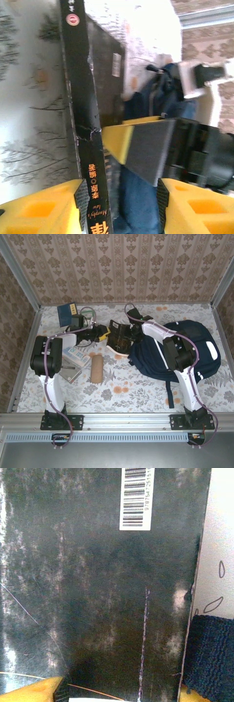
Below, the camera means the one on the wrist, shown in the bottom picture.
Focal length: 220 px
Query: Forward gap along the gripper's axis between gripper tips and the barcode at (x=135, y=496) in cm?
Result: 0.7
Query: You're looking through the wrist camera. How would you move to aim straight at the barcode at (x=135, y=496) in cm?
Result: right: 0.7, up: 7.3
